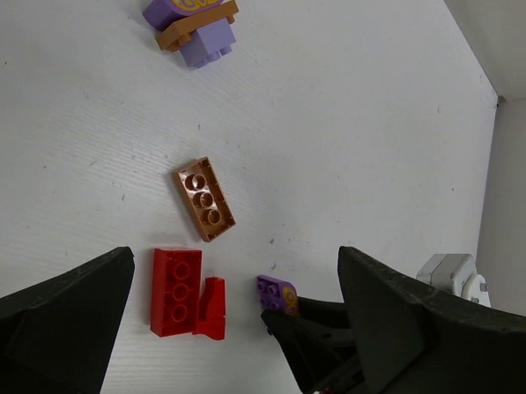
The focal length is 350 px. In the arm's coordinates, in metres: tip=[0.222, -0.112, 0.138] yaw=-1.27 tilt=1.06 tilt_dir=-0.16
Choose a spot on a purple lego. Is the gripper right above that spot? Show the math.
Purple lego: at (211, 40)
Going straight down, the gripper lands at: (125, 240)
Error right in the image ≈ 0.052 m
Error up in the image ≈ 0.150 m
Image right, in the arm's axes = (cos(yaw), sin(yaw)) = (cos(-1.27), sin(-1.27)) = (0.296, -0.955)
Image up, in the arm's axes = (-sin(yaw), cos(yaw)) = (0.955, 0.296)
Move = error right · image right + error up · image up = 0.052 · (0.296, -0.955) + 0.150 · (0.955, 0.296) = (0.159, -0.005) m
Target = tip + move = (0.222, -0.112) + (0.159, -0.005) = (0.381, -0.117) m
Distance to move = √(0.159² + (-0.005)²) = 0.159 m
Lined up (within 0.02 m)? 0.159 ≥ 0.02, so no
